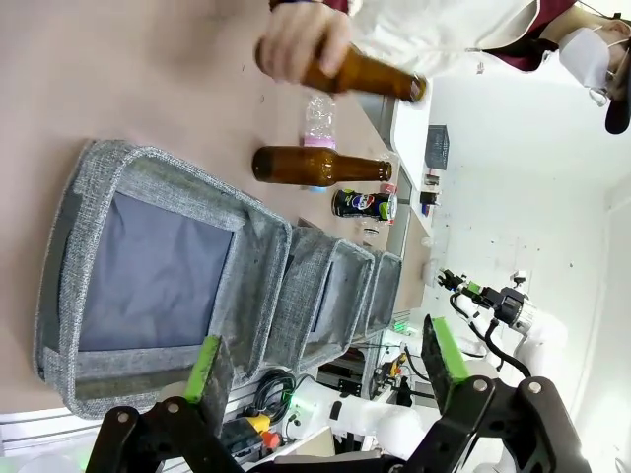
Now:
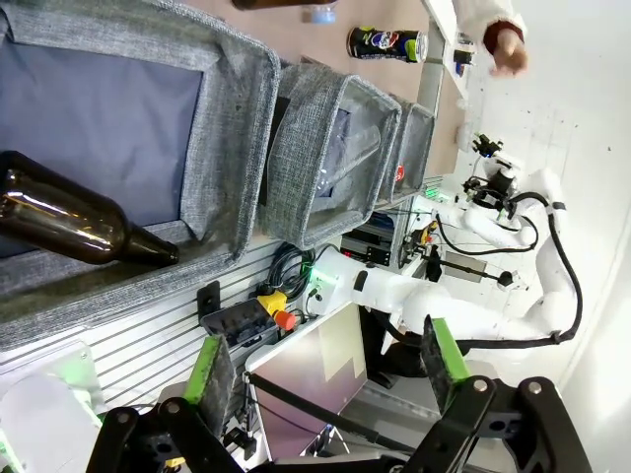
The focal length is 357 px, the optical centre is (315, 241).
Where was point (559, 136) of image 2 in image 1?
[522, 261]
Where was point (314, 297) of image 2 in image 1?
[292, 422]
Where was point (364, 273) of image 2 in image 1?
[338, 403]
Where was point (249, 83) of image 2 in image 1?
[267, 243]
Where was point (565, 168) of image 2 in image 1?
[529, 292]
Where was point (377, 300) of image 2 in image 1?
[352, 424]
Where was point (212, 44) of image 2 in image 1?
[241, 211]
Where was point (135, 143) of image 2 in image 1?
[183, 281]
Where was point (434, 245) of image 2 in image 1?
[404, 377]
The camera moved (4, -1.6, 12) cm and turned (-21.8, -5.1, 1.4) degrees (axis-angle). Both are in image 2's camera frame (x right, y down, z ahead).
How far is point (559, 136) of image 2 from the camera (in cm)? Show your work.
Same point in image 1: (522, 261)
Lens distortion: too large to triangulate
Depth ≈ 281.6 cm
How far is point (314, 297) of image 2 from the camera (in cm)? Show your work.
Same point in image 1: (292, 422)
Lens distortion: too large to triangulate
Depth ≈ 99.3 cm
